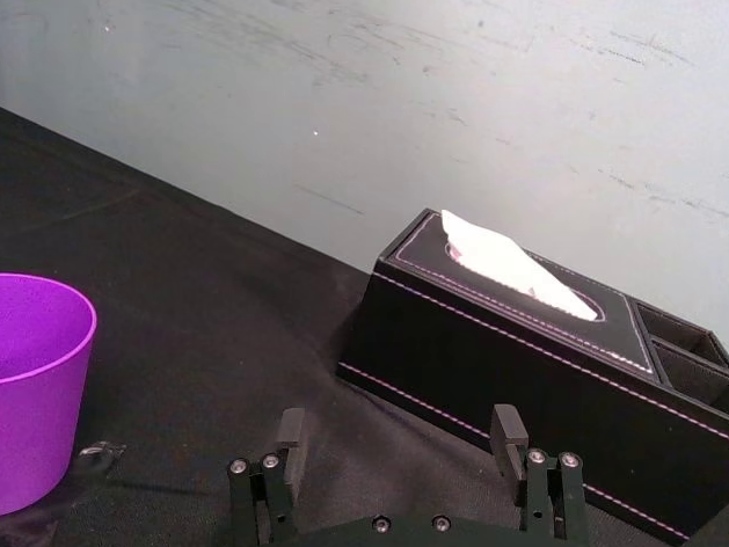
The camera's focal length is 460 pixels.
Looking at the surface at (697, 406) and the purple cup at (29, 385), what sits nearer the lens is the purple cup at (29, 385).
Of the surface at (478, 137) and the surface at (348, 301), the lower depth value goes to the surface at (348, 301).
The distance from the camera to the surface at (474, 276) is two hundred eighty-nine millimetres.
The distance from the camera to the surface at (664, 75) comes out to five hundred fifteen millimetres.
The depth of the surface at (243, 248) is four hundred twenty-one millimetres.
The Euclidean distance from the purple cup at (29, 385) to the surface at (664, 75) measures six hundred thirty-eight millimetres.
